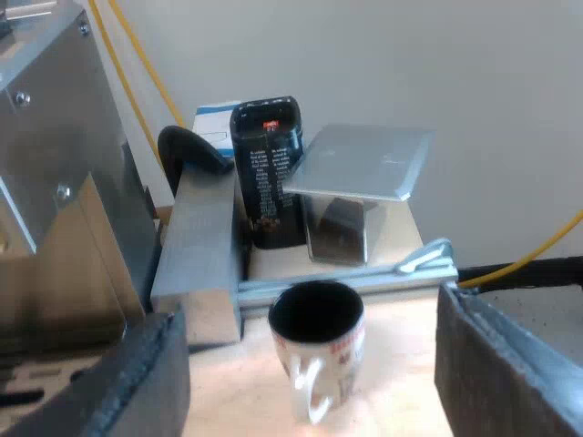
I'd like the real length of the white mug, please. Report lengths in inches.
4.5 in
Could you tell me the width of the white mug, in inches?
2.9 in
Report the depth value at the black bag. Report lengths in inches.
25.6 in
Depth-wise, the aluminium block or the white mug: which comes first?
the white mug
